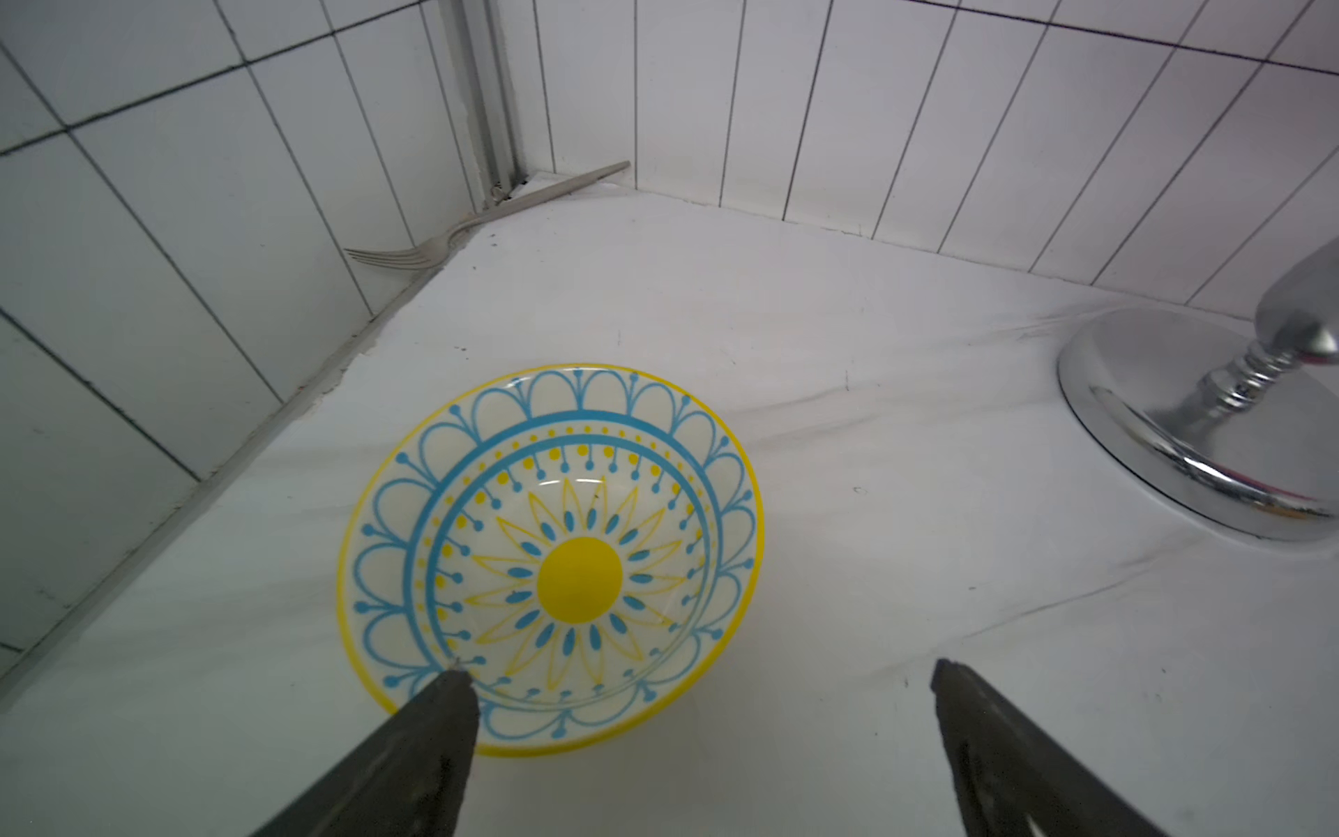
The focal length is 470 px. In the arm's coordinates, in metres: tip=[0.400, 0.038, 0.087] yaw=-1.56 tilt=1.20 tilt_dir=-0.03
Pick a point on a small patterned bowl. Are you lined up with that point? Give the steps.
Small patterned bowl: pixel (552, 559)
Spot straight below the gripper: (666, 750)
Offset right in the image ≈ -0.045 m
Offset up in the image ≈ 0.056 m
Image right, in the arm's axes = (cos(yaw), sin(yaw)) = (cos(-1.56), sin(-1.56)) = (0.011, -1.000)
Image up, in the arm's axes = (-sin(yaw), cos(yaw)) = (1.000, 0.011)
Move = offset right × image right + offset up × image up = -0.045 × (0.011, -1.000) + 0.056 × (1.000, 0.011) = (0.056, 0.046) m
Goal = tip + move = (0.400, 0.038) + (0.056, 0.046) = (0.456, 0.084) m
Distance to move = √(0.056² + 0.046²) = 0.072 m
Lined up (within 0.02 m)? 0.072 ≥ 0.02, so no
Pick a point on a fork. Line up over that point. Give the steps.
Fork: pixel (432, 253)
Spot straight below the gripper: (666, 750)
Offset right in the image ≈ -0.168 m
Offset up in the image ≈ 0.266 m
Image right, in the arm's axes = (cos(yaw), sin(yaw)) = (cos(-1.56), sin(-1.56)) = (0.011, -1.000)
Image up, in the arm's axes = (-sin(yaw), cos(yaw)) = (1.000, 0.011)
Move = offset right × image right + offset up × image up = -0.168 × (0.011, -1.000) + 0.266 × (1.000, 0.011) = (0.264, 0.171) m
Goal = tip + move = (0.400, 0.038) + (0.264, 0.171) = (0.664, 0.209) m
Distance to move = √(0.264² + 0.171²) = 0.315 m
Lined up already (within 0.02 m)? 0.315 ≥ 0.02, so no
